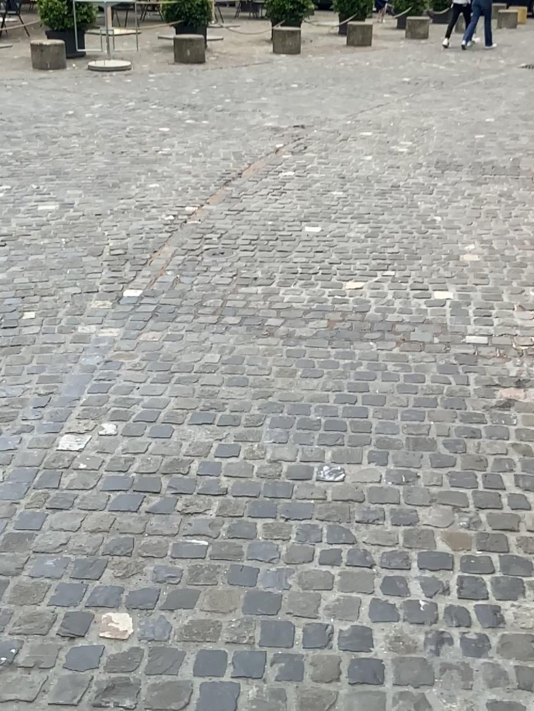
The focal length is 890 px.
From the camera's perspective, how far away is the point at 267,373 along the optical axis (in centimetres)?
360

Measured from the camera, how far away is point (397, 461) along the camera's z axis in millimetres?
2931

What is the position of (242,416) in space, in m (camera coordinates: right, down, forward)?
(-0.09, 0.22, 3.27)

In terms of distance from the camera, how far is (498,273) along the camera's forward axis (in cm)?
464

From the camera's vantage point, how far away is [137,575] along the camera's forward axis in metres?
2.40

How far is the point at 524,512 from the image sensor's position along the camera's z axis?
8.62ft

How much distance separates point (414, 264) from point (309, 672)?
10.2 ft

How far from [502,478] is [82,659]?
1.40 m

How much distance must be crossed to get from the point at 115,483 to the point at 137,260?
92.8 inches

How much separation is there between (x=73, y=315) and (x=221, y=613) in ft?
7.61

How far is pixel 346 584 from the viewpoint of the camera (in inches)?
92.5

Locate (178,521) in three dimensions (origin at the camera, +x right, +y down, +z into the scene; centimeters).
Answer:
(-26, 48, 264)

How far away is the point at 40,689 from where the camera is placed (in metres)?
2.02

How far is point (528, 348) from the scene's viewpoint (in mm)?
3767

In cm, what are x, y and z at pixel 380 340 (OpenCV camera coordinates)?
(50, -7, 389)

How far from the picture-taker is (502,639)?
213 cm
